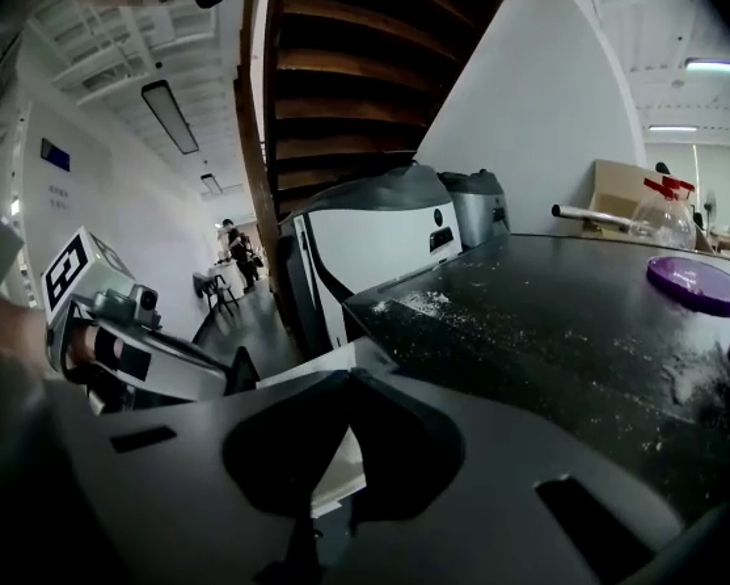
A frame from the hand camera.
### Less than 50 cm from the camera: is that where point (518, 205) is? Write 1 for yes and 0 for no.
0

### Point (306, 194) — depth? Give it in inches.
around 60.4 in

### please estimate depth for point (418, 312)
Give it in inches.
around 8.3 in

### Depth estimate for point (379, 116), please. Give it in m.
around 1.033 m

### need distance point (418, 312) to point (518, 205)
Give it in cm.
around 140.9 cm

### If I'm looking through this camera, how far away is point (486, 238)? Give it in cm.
around 91.2 cm

